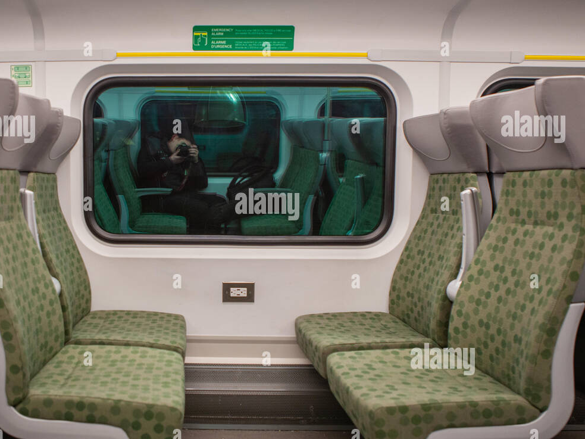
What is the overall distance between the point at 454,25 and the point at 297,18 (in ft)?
3.05

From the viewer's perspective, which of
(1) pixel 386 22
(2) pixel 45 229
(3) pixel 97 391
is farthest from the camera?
(1) pixel 386 22

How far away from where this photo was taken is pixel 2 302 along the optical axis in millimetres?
1621

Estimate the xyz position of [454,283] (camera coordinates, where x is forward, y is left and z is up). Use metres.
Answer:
(2.47, -0.80, -0.32)

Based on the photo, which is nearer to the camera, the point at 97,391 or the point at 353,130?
the point at 97,391

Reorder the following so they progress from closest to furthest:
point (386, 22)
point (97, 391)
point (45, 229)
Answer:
1. point (97, 391)
2. point (45, 229)
3. point (386, 22)

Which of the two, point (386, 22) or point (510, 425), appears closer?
point (510, 425)

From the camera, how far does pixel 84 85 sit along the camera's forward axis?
294 cm

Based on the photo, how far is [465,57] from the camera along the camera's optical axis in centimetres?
300

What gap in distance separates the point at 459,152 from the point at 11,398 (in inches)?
91.8

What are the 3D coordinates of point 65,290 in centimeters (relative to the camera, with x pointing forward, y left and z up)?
(241, 114, -36)

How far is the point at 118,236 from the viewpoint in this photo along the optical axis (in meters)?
3.04

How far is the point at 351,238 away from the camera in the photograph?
312cm

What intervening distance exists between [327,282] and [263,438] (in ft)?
3.20

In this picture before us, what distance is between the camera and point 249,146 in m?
3.15

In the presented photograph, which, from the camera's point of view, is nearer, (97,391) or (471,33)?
(97,391)

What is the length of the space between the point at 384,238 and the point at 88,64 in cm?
209

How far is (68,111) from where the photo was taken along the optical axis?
2899mm

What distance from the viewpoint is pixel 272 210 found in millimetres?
3172

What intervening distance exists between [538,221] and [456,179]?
2.67 feet

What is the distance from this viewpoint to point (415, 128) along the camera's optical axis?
291 centimetres

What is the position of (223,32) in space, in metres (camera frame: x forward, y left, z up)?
(2.90, 0.41, 1.10)

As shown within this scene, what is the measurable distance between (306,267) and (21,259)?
162 cm
